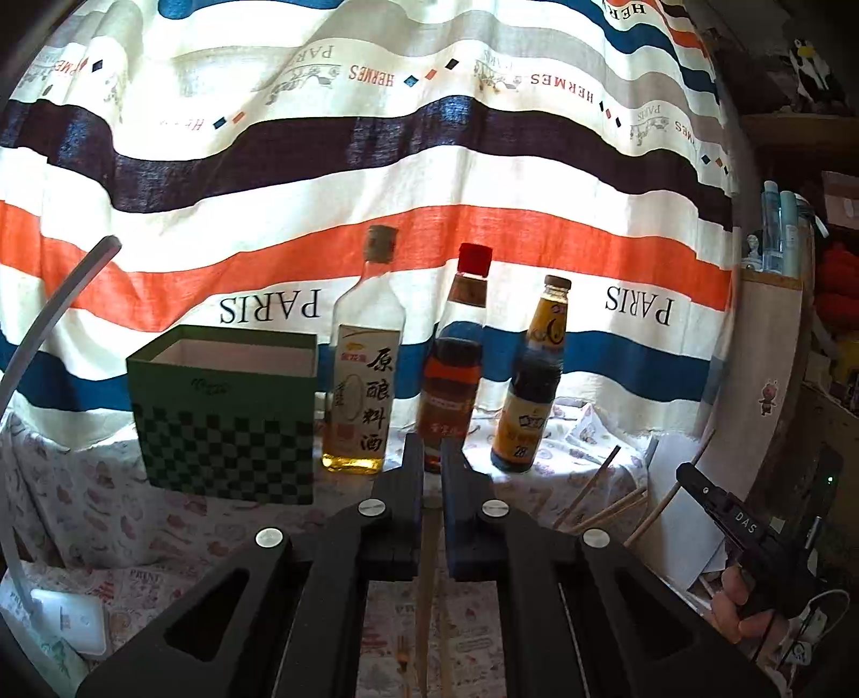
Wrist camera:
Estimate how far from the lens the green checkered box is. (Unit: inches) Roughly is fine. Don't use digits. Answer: Nine inches.
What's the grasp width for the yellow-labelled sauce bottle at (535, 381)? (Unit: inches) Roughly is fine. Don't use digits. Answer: Two inches.
